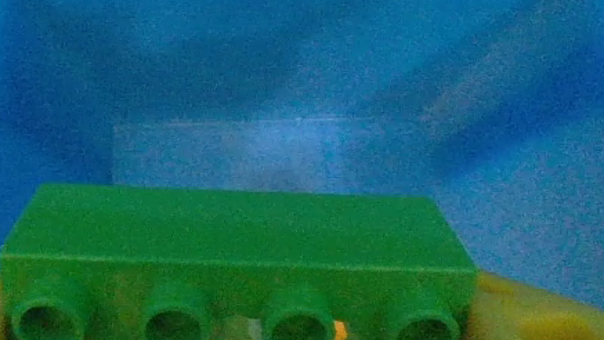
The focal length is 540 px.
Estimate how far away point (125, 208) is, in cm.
7.9
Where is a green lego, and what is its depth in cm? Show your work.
Location: (162, 304)
Endpoints: (6, 302), (469, 302)
Apparent size = 469 - 6 = 463 px
Real size: about 6.4 cm
Depth = focal length * real size / apparent size = 540 * 6.4 / 463 = 7.5 cm
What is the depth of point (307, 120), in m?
0.214
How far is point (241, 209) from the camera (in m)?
0.080
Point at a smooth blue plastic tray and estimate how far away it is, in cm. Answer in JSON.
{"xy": [469, 61], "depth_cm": 16.3}
